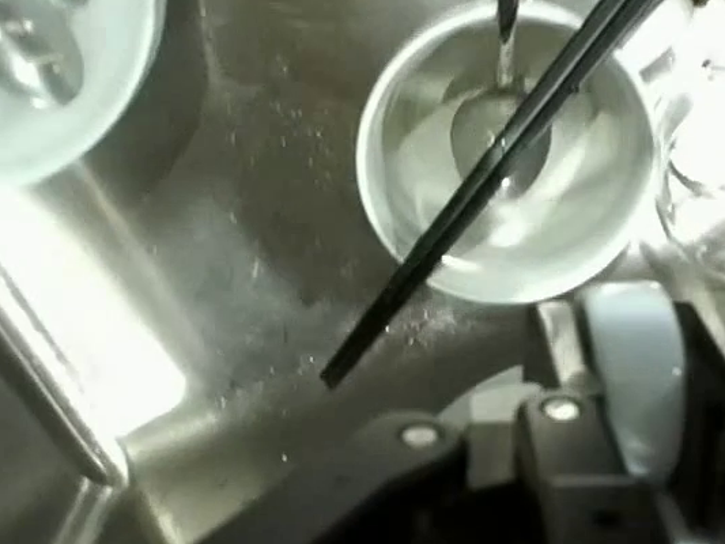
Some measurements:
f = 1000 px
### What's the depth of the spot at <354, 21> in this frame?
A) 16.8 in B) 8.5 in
A

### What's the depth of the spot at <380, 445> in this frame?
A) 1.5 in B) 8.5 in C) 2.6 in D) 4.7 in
D

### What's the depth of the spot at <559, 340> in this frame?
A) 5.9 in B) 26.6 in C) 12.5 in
A

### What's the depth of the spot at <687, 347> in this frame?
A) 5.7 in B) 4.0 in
A

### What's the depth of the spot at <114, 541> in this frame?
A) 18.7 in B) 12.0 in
A

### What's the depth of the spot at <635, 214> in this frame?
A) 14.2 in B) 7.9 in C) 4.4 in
A

